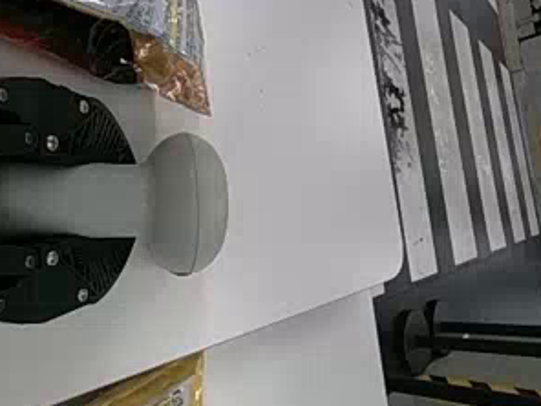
(1) If I'm looking through this camera, how far away is pixel (397, 123)?
Solution: 241 centimeters.
(2) What's the 3D distance pixel (413, 357) to pixel (262, 74)?
Solution: 207 centimeters.
(3) is pixel (490, 2) closer than 700 centimeters to the camera
(yes/no)
Solution: Yes.
(4) Could you estimate how far pixel (262, 74) is from the camera?
Solution: 33 centimeters.
(5) Let me know how far beyond pixel (300, 149) pixel (468, 295) sits along the viewing direction.
Solution: 255 centimeters.
